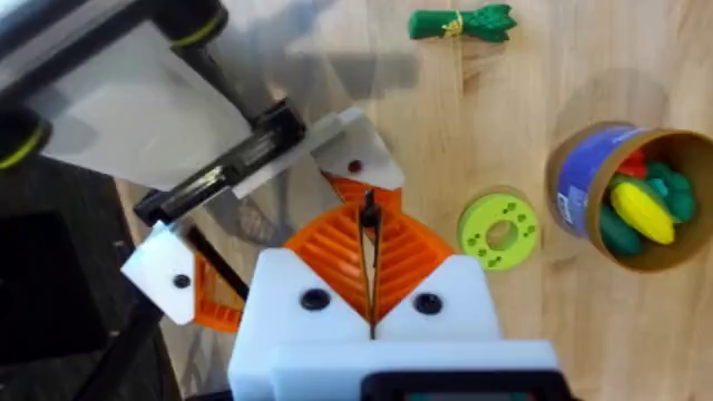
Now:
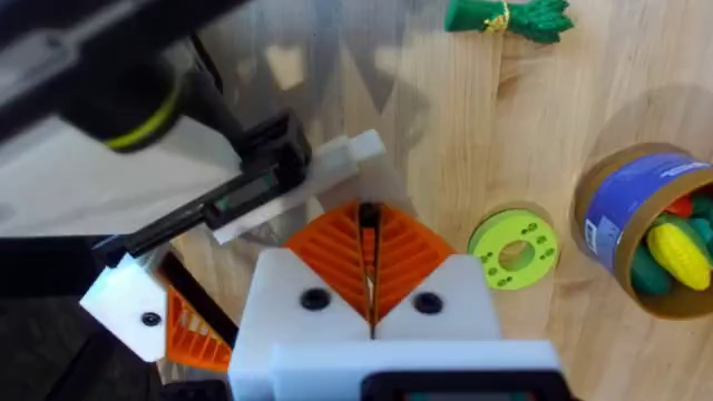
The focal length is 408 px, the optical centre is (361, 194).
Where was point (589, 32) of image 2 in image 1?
[532, 30]
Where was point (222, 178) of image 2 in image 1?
[236, 136]
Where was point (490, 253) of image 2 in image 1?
[477, 234]
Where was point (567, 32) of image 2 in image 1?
[513, 30]
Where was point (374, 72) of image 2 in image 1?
[354, 80]
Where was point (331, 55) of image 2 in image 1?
[315, 68]
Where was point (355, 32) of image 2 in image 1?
[335, 48]
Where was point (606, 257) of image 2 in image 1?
[579, 222]
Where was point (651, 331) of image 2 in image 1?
[641, 299]
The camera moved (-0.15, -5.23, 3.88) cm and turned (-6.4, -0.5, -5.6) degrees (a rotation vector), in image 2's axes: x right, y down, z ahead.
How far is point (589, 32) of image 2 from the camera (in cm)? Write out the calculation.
In image 1: (532, 30)
Lens distortion: small
Corrected for the turn = (532, 30) rotated by (6.4, 0.5, 5.6) degrees = (563, -7)
Parallax in y = -7 - 32 = -39 px
Pixels from centre = -7 - 194 = -201 px
Depth = (focal length * move down - pixels from centre * move ahead) / parallax = (408 * (-5.23) - (-201) * 3.88) / (-39) = (-2133.84 - (-779.88)) / (-39) = -1353.96 / (-39) = 34.7 cm
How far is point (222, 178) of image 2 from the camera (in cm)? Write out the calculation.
In image 1: (236, 136)
Lens distortion: small
Corrected for the turn = (236, 136) rotated by (6.4, 0.5, 5.6) degrees = (246, 77)
Parallax in y = 77 - 178 = -101 px
Pixels from centre = 77 - 194 = -117 px
Depth = (focal length * move down - pixels from centre * move ahead) / parallax = (408 * (-5.23) - (-117) * 3.88) / (-101) = (-2133.84 - (-453.96)) / (-101) = -1679.88 / (-101) = 16.6 cm
